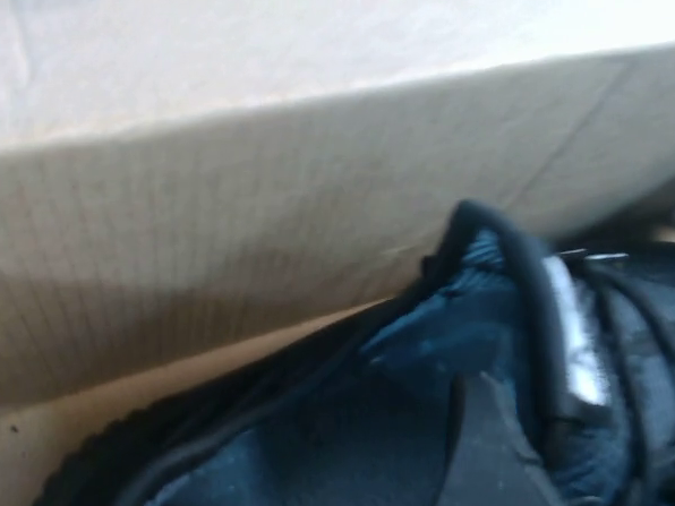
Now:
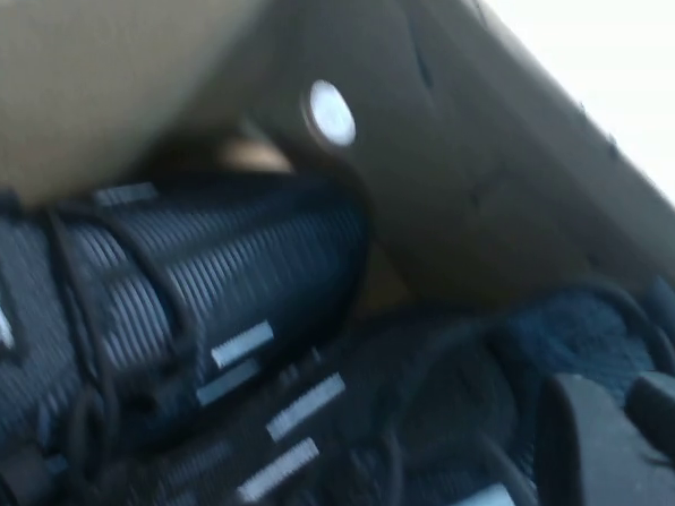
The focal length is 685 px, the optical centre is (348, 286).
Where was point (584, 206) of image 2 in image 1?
out of view
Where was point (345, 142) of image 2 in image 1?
out of view
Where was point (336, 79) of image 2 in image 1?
out of view
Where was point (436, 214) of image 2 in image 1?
out of view
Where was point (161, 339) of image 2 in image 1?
[670, 427]
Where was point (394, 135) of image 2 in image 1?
out of view
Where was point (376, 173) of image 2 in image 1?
out of view
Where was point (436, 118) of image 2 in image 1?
out of view
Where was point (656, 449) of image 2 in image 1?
on the gripper
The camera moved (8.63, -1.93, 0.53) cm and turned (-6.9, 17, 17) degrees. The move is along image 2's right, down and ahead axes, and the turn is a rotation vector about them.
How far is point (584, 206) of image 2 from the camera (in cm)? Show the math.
Match in image 1: out of view, so can't triangulate
Estimated depth ≈ 22.1 cm
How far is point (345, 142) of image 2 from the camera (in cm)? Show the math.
Match in image 1: out of view, so can't triangulate
Estimated depth ≈ 27.5 cm
